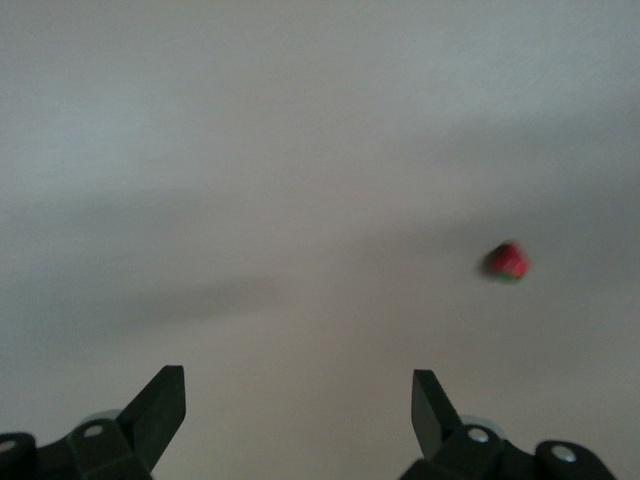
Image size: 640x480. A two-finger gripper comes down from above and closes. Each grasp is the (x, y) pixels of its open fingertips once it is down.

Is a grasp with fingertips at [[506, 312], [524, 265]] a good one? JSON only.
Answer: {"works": false, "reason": "finger_hits_object"}

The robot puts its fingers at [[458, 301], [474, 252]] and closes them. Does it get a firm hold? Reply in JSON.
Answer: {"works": false, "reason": "misses"}

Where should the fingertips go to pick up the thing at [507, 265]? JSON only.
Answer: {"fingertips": [[504, 283], [522, 241]]}

